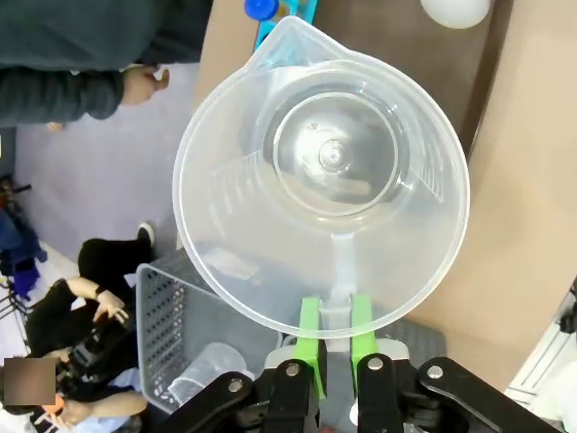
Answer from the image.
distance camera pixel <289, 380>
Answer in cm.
10 cm
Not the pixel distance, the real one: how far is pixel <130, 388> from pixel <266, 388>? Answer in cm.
143 cm
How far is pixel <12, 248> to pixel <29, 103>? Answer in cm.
242 cm
